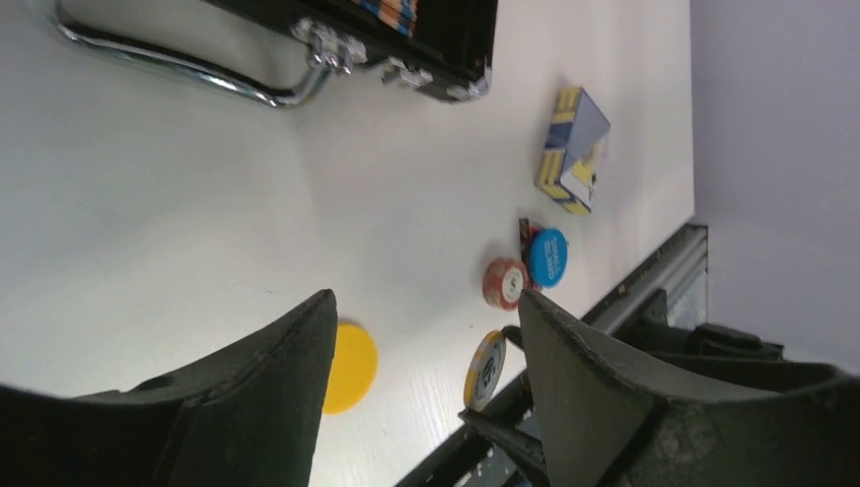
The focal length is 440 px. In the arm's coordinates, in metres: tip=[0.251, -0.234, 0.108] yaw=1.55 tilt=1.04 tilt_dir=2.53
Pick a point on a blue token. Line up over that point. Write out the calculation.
Blue token: at (548, 254)
Where the gripper would land: (292, 269)
Offset right in the picture ≈ 0.215 m
Offset up in the picture ≈ -0.007 m (as if seen from straight overhead; perspective puts the point's pixel above the landing spot)
Picture right, in the arm's axes = (cos(yaw), sin(yaw)) = (cos(1.55), sin(1.55)) = (0.021, 1.000)
Picture up, in the arm's axes = (-sin(yaw), cos(yaw)) = (-1.000, 0.021)
Move = offset right × picture right + offset up × picture up = 0.215 × (0.021, 1.000) + (-0.007) × (-1.000, 0.021) = (0.012, 0.215) m
Goal = tip + move = (0.251, -0.234) + (0.012, 0.215) = (0.263, -0.019) m
Length of the move = √(0.012² + 0.215²) = 0.215 m
Lined up to begin with (within 0.02 m)? 0.215 ≥ 0.02, so no
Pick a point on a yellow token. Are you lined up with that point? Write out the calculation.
Yellow token: at (350, 375)
Where the gripper would land: (292, 269)
Offset right in the picture ≈ 0.031 m
Offset up in the picture ≈ -0.064 m
Picture right, in the arm's axes = (cos(yaw), sin(yaw)) = (cos(1.55), sin(1.55)) = (0.021, 1.000)
Picture up, in the arm's axes = (-sin(yaw), cos(yaw)) = (-1.000, 0.021)
Move = offset right × picture right + offset up × picture up = 0.031 × (0.021, 1.000) + (-0.064) × (-1.000, 0.021) = (0.065, 0.030) m
Goal = tip + move = (0.251, -0.234) + (0.065, 0.030) = (0.316, -0.204) m
Length of the move = √(0.065² + 0.030²) = 0.072 m
Lined up (within 0.02 m)? 0.072 ≥ 0.02, so no
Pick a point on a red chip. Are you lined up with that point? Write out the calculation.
Red chip: at (506, 278)
Where the gripper would land: (292, 269)
Offset right in the picture ≈ 0.161 m
Offset up in the picture ≈ -0.022 m
Picture right, in the arm's axes = (cos(yaw), sin(yaw)) = (cos(1.55), sin(1.55)) = (0.021, 1.000)
Picture up, in the arm's axes = (-sin(yaw), cos(yaw)) = (-1.000, 0.021)
Move = offset right × picture right + offset up × picture up = 0.161 × (0.021, 1.000) + (-0.022) × (-1.000, 0.021) = (0.025, 0.161) m
Goal = tip + move = (0.251, -0.234) + (0.025, 0.161) = (0.276, -0.073) m
Length of the move = √(0.025² + 0.161²) = 0.163 m
Lined up (within 0.02 m)? 0.163 ≥ 0.02, so no
